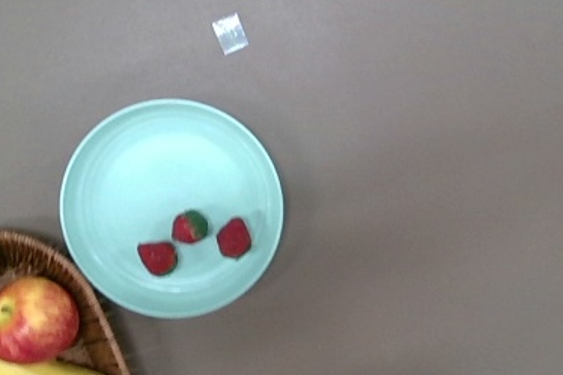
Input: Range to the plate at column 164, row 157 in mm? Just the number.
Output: 534
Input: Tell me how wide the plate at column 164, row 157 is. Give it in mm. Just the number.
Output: 197
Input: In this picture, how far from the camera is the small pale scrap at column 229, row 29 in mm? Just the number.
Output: 523
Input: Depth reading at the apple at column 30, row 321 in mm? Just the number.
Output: 487
